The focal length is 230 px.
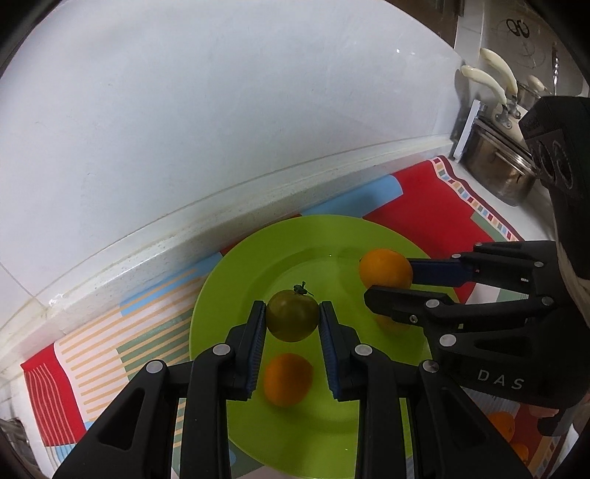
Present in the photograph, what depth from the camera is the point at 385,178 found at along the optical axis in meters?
0.271

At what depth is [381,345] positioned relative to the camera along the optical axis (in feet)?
0.501

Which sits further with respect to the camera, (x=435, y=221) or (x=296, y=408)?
(x=435, y=221)

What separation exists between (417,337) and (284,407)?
115 mm

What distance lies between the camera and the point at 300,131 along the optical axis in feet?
0.573

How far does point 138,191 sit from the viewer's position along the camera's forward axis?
0.125 meters

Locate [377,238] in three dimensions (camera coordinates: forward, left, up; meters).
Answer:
(0.204, -0.081, 0.010)

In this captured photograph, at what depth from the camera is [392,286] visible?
5.08 inches

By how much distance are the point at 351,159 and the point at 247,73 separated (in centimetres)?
15.5

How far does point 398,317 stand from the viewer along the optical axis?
107 mm

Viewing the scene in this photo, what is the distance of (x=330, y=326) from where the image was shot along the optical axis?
0.309ft

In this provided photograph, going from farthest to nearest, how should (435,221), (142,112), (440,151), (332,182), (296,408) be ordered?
1. (440,151)
2. (435,221)
3. (332,182)
4. (296,408)
5. (142,112)

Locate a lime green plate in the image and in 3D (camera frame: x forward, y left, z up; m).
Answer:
(236, 280), at (0.170, 0.043, -0.024)

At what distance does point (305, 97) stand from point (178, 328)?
209mm

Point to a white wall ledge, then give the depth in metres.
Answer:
(184,236), 0.164 metres

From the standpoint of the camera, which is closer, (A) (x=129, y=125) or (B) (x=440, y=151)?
(A) (x=129, y=125)

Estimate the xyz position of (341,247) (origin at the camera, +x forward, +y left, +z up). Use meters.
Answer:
(0.201, -0.044, 0.002)

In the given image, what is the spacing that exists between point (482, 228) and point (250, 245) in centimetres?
33.1

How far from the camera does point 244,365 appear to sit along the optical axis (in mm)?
72

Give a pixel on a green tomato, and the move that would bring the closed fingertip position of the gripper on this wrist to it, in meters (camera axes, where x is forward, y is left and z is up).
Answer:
(292,315), offset (-0.027, 0.000, 0.004)
